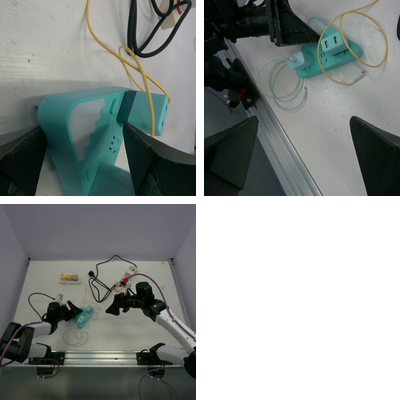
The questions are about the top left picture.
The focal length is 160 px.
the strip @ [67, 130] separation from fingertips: 0.045 m
